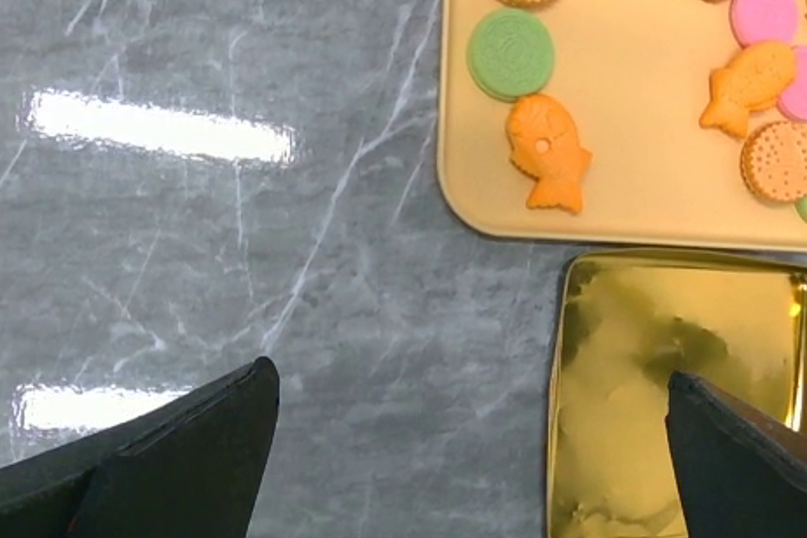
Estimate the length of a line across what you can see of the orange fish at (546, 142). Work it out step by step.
Real size ~ 6.1 cm
Opposite edges: (530, 96), (569, 210)
Size in the image = sqrt((569 - 530)**2 + (210 - 96)**2) = 120 px
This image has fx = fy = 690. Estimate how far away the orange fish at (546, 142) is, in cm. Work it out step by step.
Depth = focal length * real size / size in the image = 690 * 6.1 / 120 = 35.1 cm
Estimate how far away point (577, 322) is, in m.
0.374
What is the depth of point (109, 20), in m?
0.296
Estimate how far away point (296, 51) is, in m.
0.321
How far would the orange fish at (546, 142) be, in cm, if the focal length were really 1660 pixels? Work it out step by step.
Depth = focal length * real size / size in the image = 1660 * 6.1 / 120 = 84.4 cm
